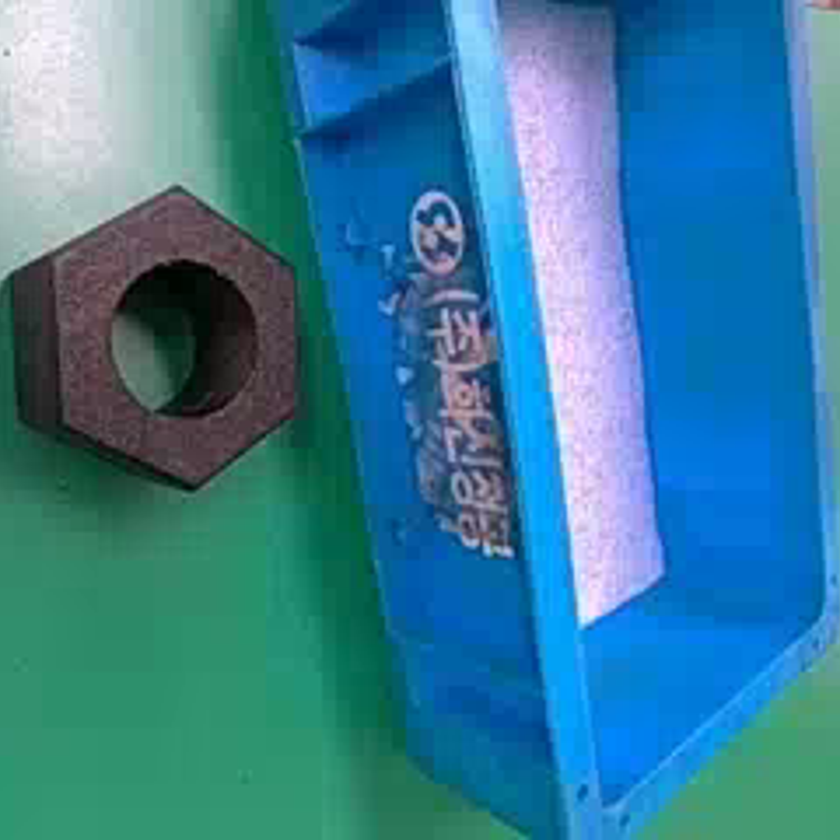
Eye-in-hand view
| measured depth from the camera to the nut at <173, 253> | 24.0 centimeters. |
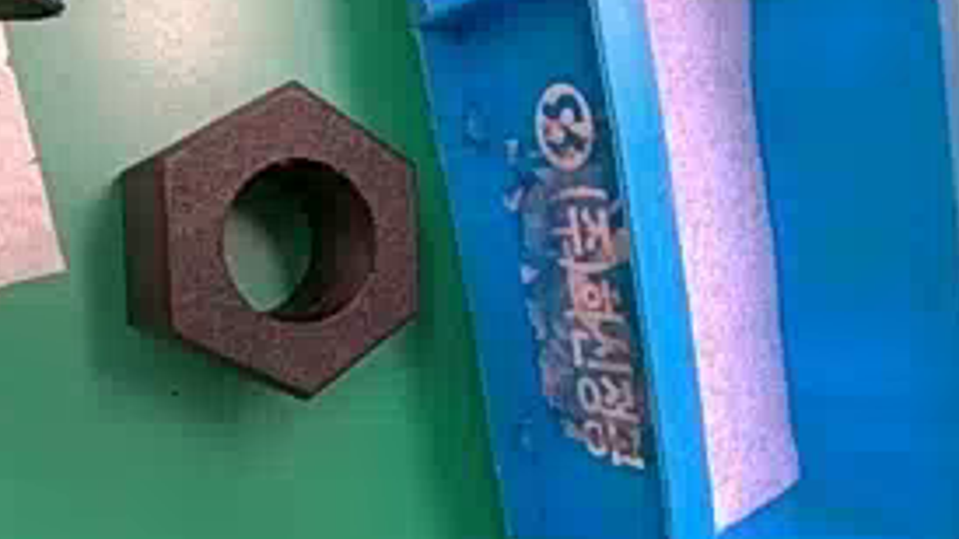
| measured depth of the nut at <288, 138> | 22.9 centimeters. |
